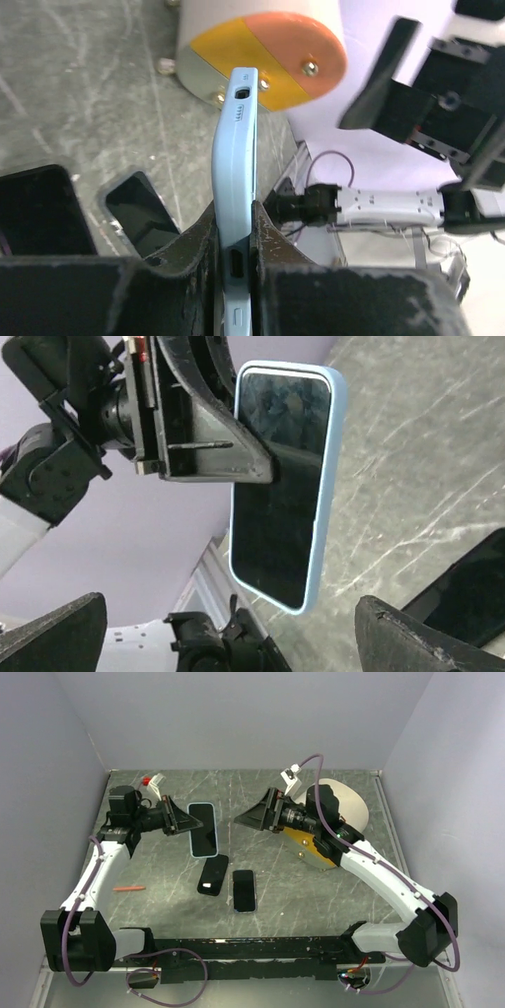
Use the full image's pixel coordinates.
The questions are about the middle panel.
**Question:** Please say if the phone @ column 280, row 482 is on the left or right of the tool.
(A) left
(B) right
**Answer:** B

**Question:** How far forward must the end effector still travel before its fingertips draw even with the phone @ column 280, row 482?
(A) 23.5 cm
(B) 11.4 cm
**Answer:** B

